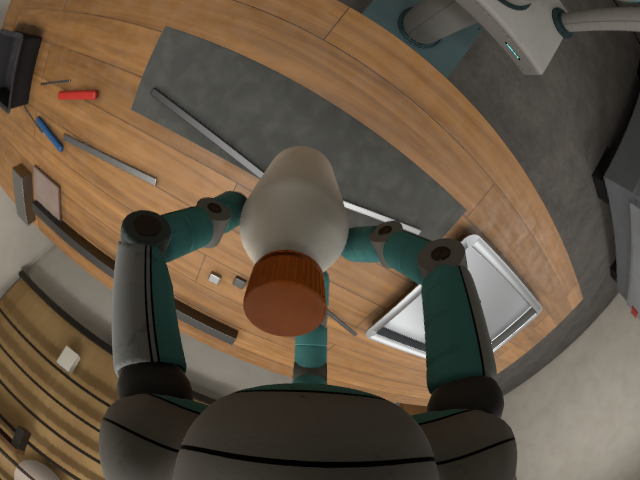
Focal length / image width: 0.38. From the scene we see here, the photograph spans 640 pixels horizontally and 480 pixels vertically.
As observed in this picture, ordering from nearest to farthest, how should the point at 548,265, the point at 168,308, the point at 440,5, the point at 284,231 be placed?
the point at 168,308
the point at 284,231
the point at 440,5
the point at 548,265

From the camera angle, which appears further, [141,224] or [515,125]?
[515,125]

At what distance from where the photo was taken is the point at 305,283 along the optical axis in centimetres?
8.4

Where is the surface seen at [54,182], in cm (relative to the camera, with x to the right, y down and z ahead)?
(-94.0, -20.4, 48.6)

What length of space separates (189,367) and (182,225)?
90.18 inches

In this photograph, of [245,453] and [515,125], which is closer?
[245,453]

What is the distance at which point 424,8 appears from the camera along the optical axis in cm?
49.3

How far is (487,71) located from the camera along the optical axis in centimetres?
98.0

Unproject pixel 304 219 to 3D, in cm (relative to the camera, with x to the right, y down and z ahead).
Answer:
(-0.7, -1.0, 11.4)

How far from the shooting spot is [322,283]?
0.313 ft

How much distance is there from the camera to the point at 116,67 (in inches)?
13.88

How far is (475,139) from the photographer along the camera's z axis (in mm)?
454

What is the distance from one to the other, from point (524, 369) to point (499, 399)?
17.137ft

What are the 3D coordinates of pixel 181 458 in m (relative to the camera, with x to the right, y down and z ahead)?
(-0.019, 0.029, 0.020)

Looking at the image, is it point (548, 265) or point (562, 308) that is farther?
point (562, 308)

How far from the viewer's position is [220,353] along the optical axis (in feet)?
6.758

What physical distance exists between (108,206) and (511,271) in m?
1.244

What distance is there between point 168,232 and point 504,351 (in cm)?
143.0

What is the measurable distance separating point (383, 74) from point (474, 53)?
1.202 m

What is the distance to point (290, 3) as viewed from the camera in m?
0.322

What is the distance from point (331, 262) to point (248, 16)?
0.524m

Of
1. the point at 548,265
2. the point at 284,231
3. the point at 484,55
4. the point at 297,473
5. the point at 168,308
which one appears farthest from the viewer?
the point at 484,55

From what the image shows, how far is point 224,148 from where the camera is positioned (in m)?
0.474
